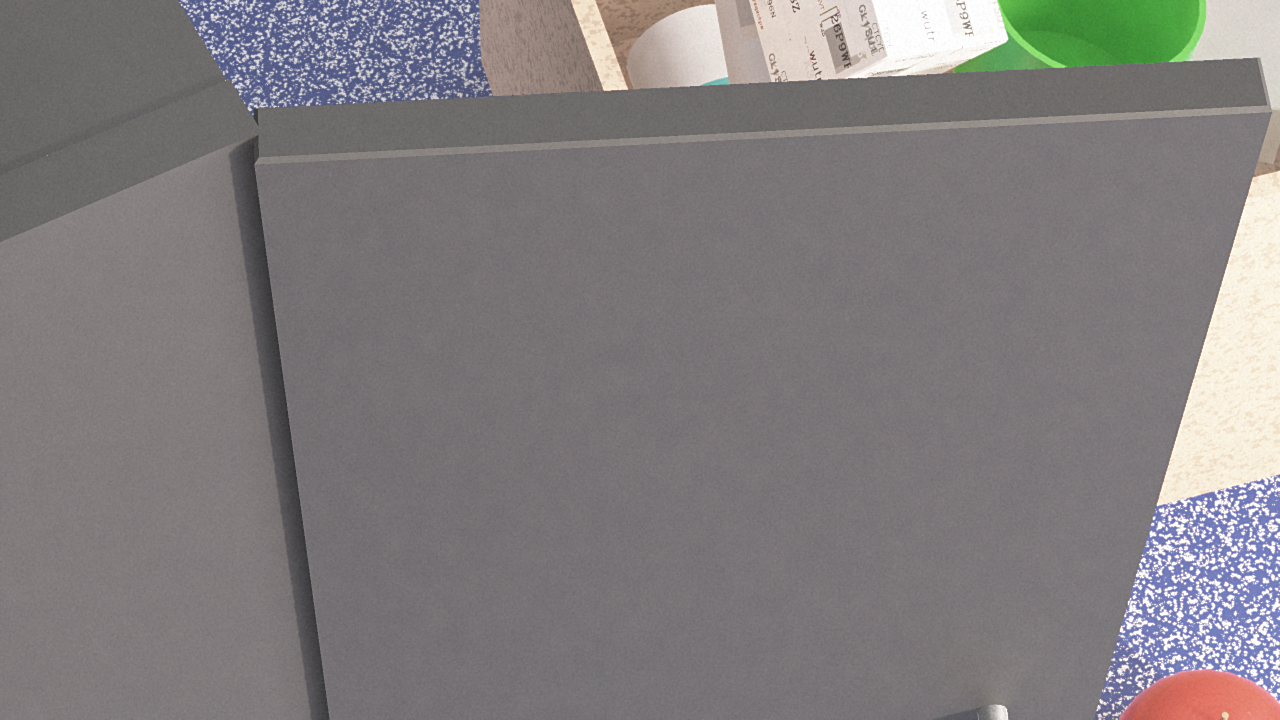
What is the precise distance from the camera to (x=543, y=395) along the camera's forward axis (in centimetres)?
75.6

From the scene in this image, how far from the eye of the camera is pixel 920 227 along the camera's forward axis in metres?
0.71

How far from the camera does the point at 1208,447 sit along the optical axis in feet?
4.48

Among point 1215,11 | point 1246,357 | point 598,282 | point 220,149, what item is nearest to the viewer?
point 220,149

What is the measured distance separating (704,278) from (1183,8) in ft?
2.37

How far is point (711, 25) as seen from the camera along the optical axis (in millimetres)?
1449

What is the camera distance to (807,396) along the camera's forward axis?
765 mm

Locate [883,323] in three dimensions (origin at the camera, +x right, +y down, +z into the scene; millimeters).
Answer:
(54, -8, 742)

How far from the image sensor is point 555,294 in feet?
2.37

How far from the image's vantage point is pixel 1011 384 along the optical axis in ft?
2.52

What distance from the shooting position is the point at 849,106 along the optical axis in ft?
2.24

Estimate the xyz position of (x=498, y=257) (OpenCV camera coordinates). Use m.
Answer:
(-0.030, -0.022, 0.709)

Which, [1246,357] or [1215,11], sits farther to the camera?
[1215,11]

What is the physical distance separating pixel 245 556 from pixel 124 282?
5.13 inches

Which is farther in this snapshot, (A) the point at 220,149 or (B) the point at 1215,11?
(B) the point at 1215,11

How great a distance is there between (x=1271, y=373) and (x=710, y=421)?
60.4 centimetres

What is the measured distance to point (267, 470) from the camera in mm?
781

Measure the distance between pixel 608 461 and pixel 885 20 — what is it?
1.691 feet

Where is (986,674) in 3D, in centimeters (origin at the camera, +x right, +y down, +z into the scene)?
(9.2, 8.3, 89.1)

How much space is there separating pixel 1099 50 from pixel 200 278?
2.689 feet

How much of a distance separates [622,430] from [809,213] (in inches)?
3.60

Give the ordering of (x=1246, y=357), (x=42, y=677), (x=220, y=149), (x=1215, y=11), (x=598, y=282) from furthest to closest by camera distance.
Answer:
(x=1215, y=11), (x=1246, y=357), (x=42, y=677), (x=598, y=282), (x=220, y=149)

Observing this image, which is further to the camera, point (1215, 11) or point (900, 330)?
point (1215, 11)
